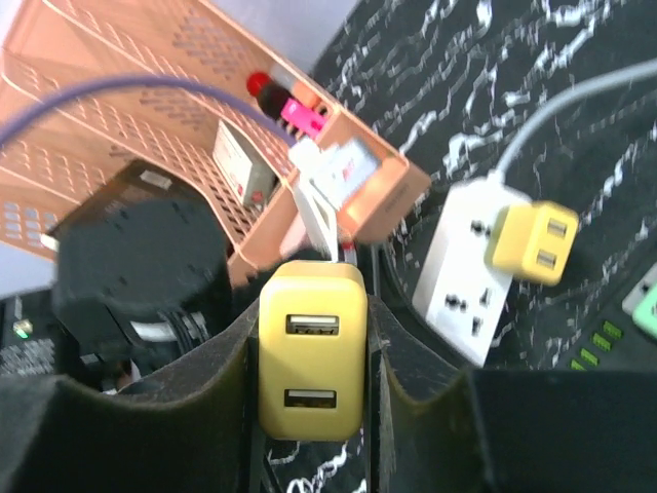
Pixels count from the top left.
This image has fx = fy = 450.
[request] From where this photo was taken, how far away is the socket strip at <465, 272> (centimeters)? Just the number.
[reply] 28.5
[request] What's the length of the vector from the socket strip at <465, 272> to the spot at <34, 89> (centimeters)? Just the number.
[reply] 43.4
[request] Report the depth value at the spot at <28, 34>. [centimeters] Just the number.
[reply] 44.6
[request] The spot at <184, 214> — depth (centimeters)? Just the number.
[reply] 19.7
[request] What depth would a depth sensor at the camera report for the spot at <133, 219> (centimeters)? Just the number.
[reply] 19.2
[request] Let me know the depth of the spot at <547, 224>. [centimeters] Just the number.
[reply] 24.1
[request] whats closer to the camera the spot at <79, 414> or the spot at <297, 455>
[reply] spot at <79, 414>
